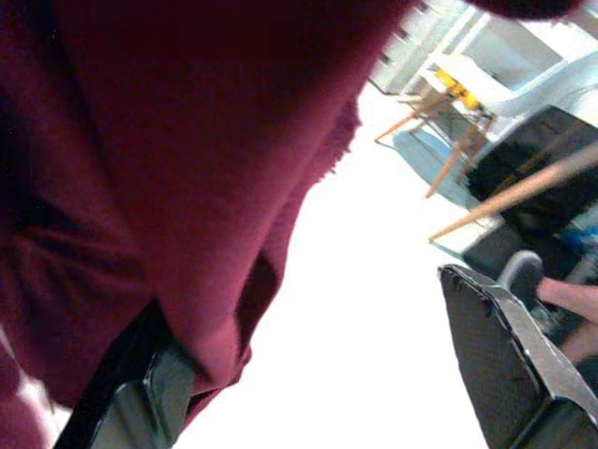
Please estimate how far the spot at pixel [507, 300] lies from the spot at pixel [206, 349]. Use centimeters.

6.6cm

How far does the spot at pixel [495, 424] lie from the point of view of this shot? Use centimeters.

7.6cm

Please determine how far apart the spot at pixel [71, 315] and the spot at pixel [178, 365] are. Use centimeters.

5.6cm

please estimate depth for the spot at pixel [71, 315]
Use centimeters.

11.3cm

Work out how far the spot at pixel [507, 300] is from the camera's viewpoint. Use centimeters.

8.2cm

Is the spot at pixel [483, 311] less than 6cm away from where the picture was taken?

no

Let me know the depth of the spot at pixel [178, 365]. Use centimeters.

7.7cm

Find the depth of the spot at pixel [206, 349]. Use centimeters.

8.0cm

